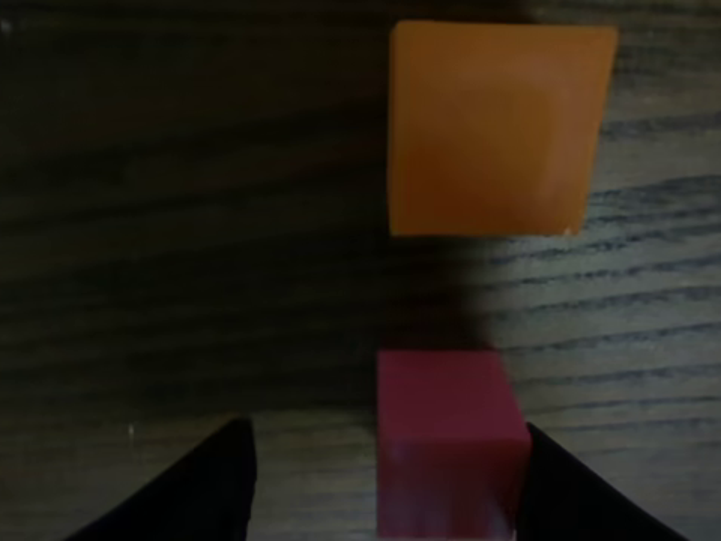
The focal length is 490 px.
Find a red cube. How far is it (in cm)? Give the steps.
Position in the image: (454, 436)
Edges: (379, 444), (529, 446)
Apparent size = sqrt((529 - 379)**2 + (446 - 444)**2) = 150 px
Physical size ~ 2.5 cm
Distance from the camera = focal length * physical size / apparent size = 490 * 2.5 / 150 = 8.2 cm
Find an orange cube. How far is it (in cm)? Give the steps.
Position in the image: (497, 95)
Edges: (390, 127), (596, 134)
Apparent size = sqrt((596 - 390)**2 + (134 - 127)**2) = 206 px
Physical size ~ 2.4 cm
Distance from the camera = focal length * physical size / apparent size = 490 * 2.4 / 206 = 5.7 cm
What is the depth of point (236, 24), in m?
0.08
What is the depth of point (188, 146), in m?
0.09
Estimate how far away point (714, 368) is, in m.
0.11
